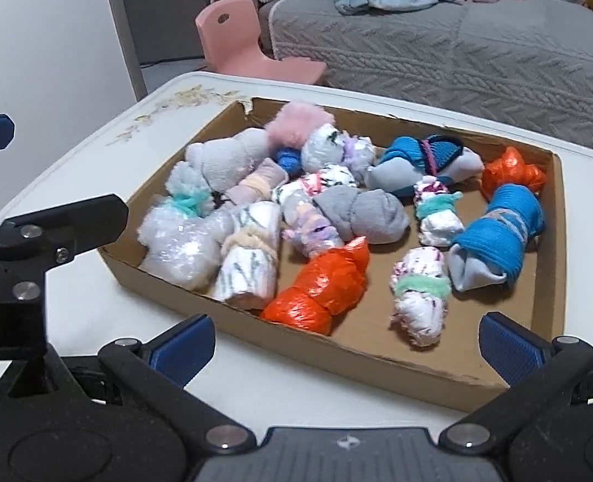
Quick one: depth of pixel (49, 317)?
Approximately 30.9 cm.
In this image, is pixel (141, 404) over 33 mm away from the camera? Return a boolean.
True
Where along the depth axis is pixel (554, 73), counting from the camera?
Approximately 83.3 cm.
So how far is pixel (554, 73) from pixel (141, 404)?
Approximately 112.5 cm.
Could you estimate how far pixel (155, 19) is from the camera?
Approximately 194.6 cm.
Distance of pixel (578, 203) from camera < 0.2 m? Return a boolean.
False
